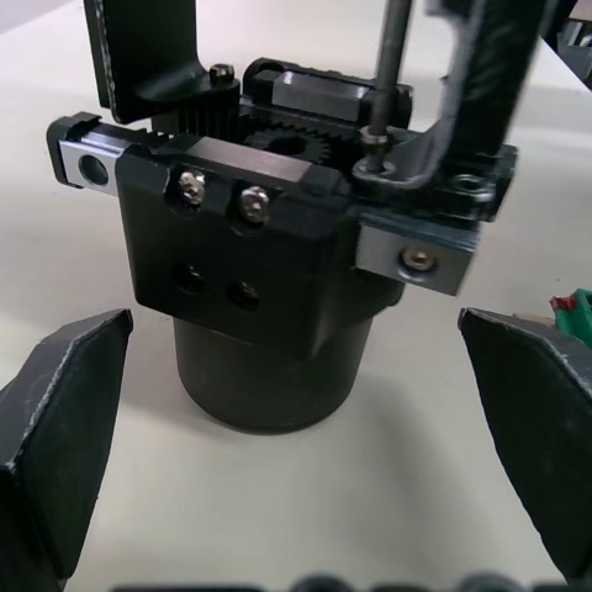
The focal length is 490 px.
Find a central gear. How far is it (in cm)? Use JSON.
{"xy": [301, 144], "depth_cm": 9.4}
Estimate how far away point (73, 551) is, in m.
0.069
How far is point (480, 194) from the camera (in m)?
0.069
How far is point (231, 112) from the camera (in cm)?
9.8
